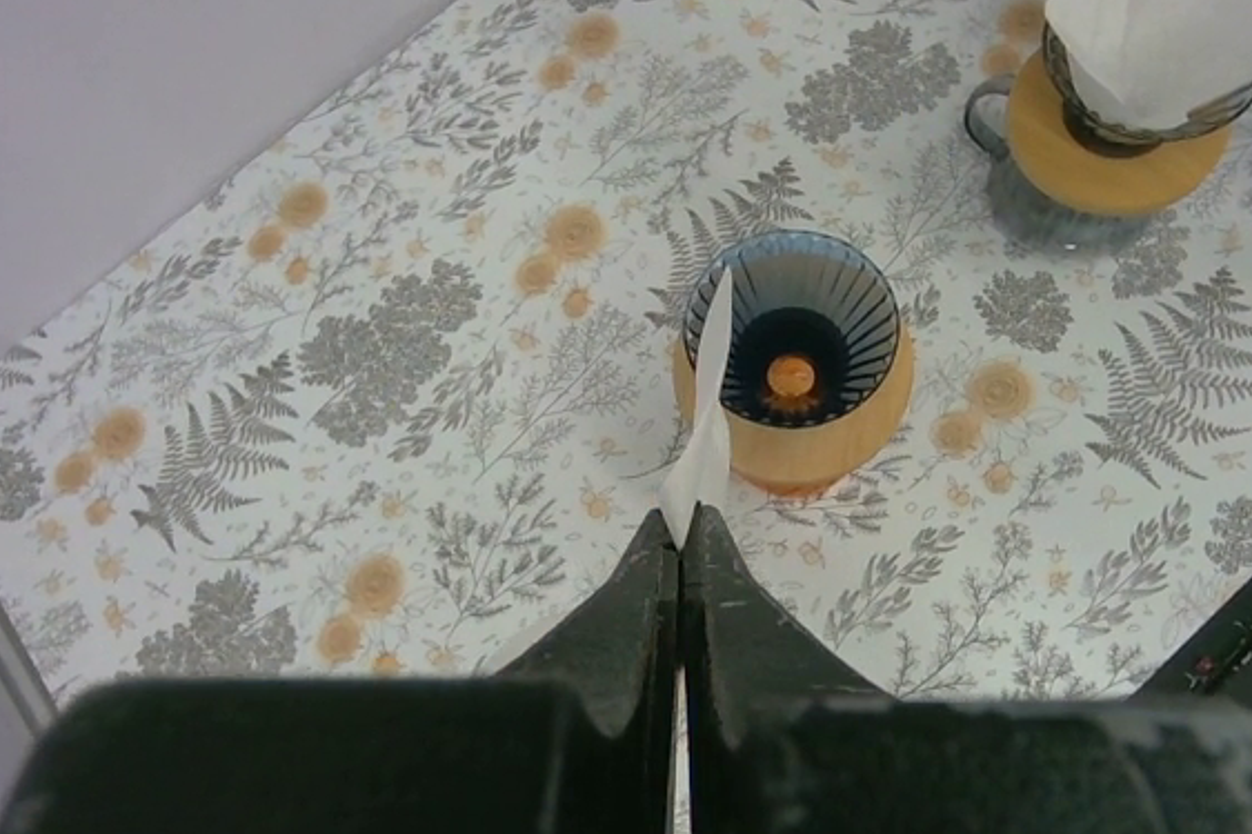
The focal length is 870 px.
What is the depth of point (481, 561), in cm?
57.0
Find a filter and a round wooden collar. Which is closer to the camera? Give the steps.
Filter: pixel (817, 310), depth: about 43.3 cm
Round wooden collar: pixel (1097, 185), depth: about 48.1 cm
Depths: 43.3 < 48.1
Closer to the camera: filter
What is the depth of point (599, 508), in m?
0.571
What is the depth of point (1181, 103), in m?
0.418
